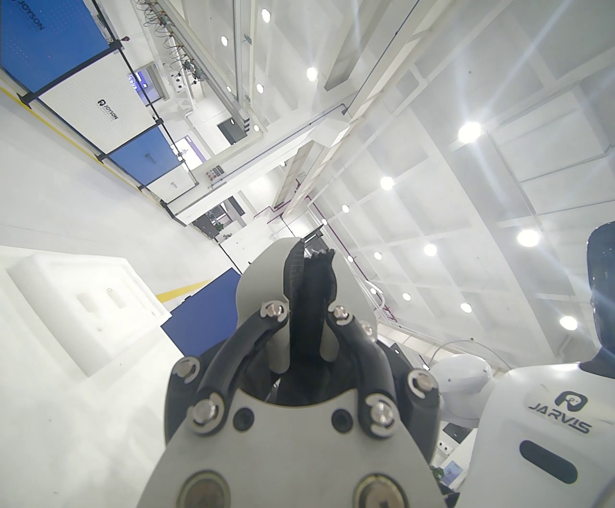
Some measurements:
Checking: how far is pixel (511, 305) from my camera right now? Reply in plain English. That's 3.30m.
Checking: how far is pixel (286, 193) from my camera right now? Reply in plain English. That's 7.04m.
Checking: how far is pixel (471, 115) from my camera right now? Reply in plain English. That's 2.42m.
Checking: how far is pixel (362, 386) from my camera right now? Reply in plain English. That's 0.07m.
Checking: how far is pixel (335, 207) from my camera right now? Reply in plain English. That's 6.28m.
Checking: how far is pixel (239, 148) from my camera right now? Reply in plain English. That's 4.55m.
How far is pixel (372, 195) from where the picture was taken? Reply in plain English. Somewhere near 4.67m.
